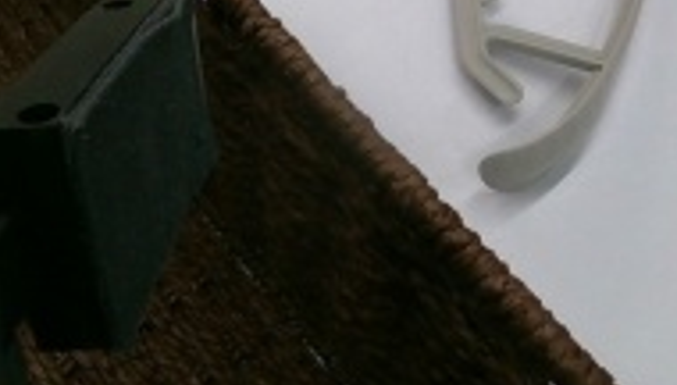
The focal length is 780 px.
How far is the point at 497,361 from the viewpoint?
0.152m

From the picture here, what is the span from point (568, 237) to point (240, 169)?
119 mm

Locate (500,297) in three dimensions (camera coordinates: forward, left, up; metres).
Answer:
(0.141, -0.030, -0.019)

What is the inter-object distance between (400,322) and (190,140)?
3.53 inches

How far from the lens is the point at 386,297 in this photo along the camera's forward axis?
0.594ft

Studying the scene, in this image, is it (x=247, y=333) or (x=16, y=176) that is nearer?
(x=16, y=176)

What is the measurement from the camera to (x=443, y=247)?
0.147 meters

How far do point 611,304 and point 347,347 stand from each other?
0.309 feet

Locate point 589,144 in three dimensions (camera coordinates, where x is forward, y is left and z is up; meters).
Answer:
(0.286, -0.095, 0.018)

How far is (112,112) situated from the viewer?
0.085 metres

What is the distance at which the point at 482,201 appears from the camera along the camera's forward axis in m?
0.270

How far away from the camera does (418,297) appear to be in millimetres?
167

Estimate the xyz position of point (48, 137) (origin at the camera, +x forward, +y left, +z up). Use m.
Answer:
(0.077, 0.028, 0.006)

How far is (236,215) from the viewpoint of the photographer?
0.792 feet

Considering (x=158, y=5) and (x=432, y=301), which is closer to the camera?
(x=158, y=5)

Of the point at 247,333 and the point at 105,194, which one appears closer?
the point at 105,194

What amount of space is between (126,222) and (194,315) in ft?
0.524

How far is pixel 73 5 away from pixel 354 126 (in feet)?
0.535

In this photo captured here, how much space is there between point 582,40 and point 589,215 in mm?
83

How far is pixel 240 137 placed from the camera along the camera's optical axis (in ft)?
0.663

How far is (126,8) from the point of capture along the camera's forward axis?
102mm

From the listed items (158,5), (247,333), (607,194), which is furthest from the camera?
(607,194)

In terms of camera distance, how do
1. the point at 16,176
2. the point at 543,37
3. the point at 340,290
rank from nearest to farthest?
the point at 16,176 → the point at 340,290 → the point at 543,37
